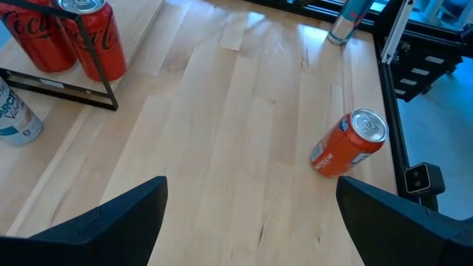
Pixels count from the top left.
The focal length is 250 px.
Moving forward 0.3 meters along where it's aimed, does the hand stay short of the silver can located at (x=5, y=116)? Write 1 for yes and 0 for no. 0
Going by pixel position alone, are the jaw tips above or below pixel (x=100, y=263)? above
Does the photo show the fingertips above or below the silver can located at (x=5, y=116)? below
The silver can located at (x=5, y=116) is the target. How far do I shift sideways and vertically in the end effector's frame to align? left: 0.300 meters; down: 0.023 meters
